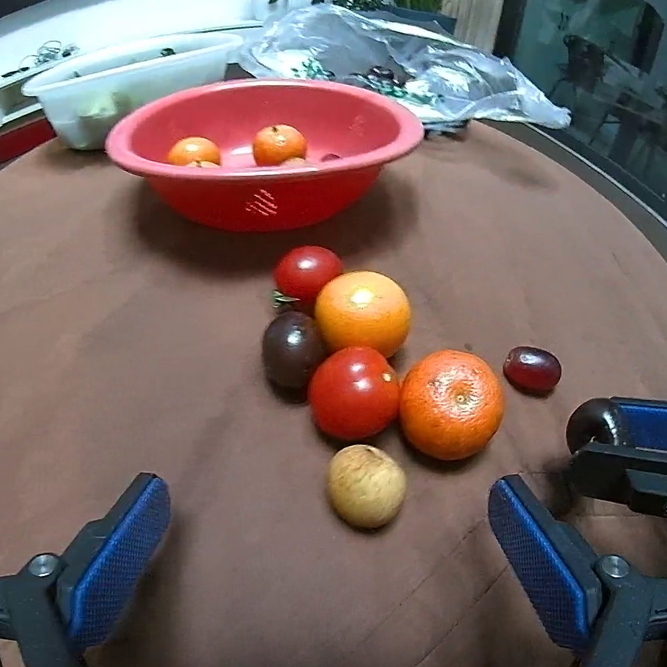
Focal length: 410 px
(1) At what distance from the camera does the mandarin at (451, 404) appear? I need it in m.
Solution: 0.13 m
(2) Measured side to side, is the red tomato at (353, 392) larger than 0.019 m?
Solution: yes
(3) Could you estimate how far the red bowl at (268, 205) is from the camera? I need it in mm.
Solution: 193 mm
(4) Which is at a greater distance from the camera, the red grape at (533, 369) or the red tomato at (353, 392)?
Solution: the red grape
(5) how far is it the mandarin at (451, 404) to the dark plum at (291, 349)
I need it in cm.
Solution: 6 cm
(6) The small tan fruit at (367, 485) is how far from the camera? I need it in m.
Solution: 0.12 m
